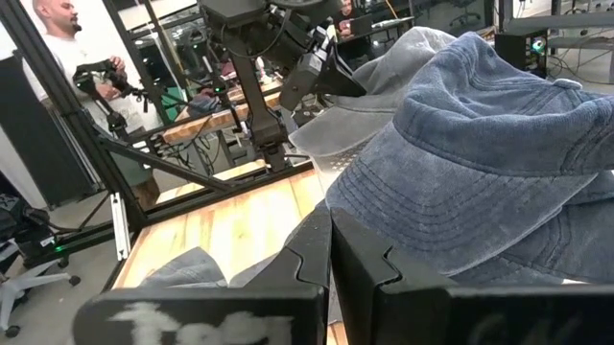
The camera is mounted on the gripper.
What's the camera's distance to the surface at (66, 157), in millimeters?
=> 3405 mm
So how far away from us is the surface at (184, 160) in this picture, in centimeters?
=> 201.1 cm
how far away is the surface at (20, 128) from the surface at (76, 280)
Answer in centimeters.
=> 189.3 cm
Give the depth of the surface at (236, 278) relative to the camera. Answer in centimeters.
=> 45.2 cm
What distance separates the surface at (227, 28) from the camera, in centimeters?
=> 34.3 cm
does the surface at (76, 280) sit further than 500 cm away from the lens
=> No
